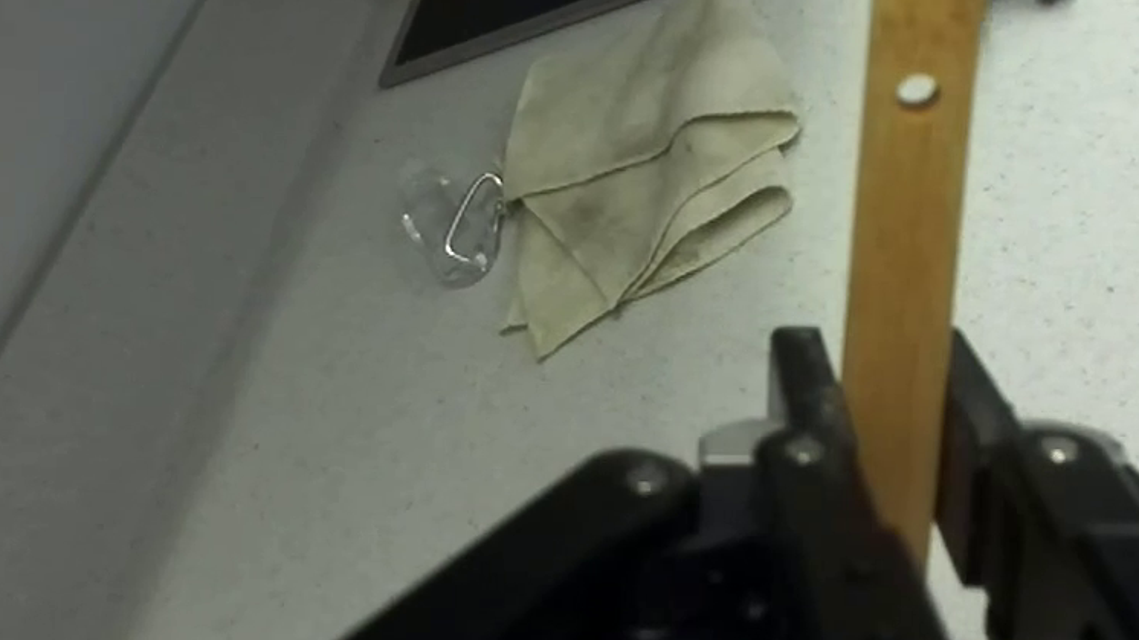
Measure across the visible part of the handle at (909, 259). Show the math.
True size ~ 1.3 cm
Opposite edges: (850, 254), (957, 264)
Apparent size = sqrt((957 - 850)**2 + (264 - 254)**2) = 107 px
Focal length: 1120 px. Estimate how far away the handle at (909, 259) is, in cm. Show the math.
Distance from the camera = focal length * true size / apparent size = 1120 * 1.3 / 107 = 13.6 cm
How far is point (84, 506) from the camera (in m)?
0.553
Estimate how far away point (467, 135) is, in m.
0.615
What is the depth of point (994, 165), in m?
0.416
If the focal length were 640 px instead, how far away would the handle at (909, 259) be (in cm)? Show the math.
Distance from the camera = focal length * true size / apparent size = 640 * 1.3 / 107 = 7.8 cm
